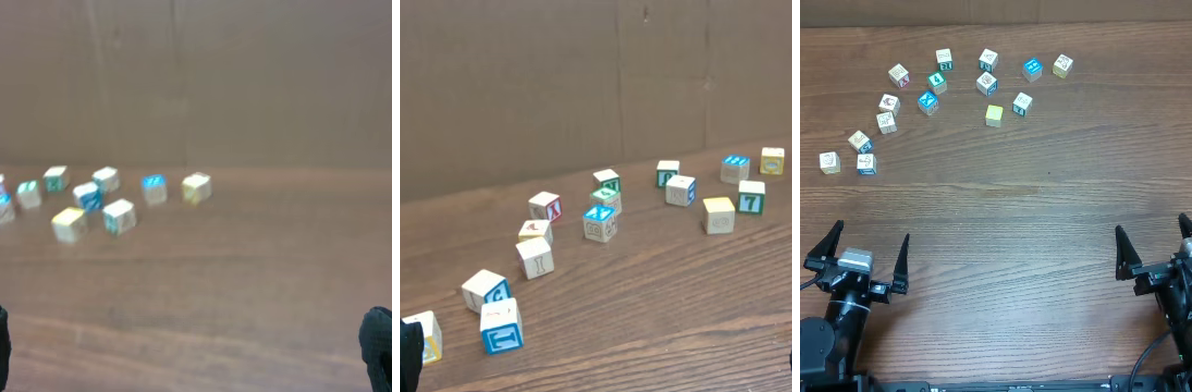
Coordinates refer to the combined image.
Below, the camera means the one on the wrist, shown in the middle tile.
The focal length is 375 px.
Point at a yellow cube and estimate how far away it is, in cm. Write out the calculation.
Position in the image: (718, 215)
Edges: (718, 197), (718, 233)
Size in the image = 233 − 197 = 36 px
Real size ≈ 4.3 cm
Depth = focal length × real size ÷ size in the image = 375 × 4.3 ÷ 36 = 44.8 cm
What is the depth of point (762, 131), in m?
0.673
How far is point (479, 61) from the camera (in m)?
0.547
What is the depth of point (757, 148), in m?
0.643
